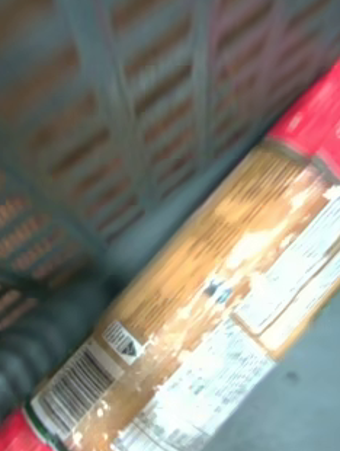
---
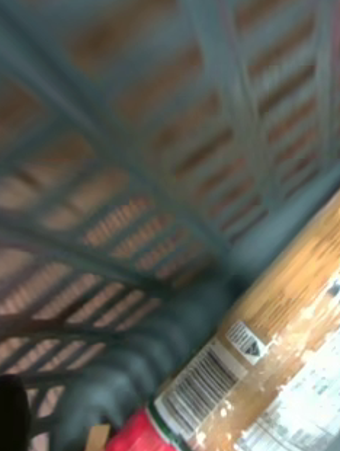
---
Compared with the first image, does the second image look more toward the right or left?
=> left
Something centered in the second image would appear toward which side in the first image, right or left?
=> left
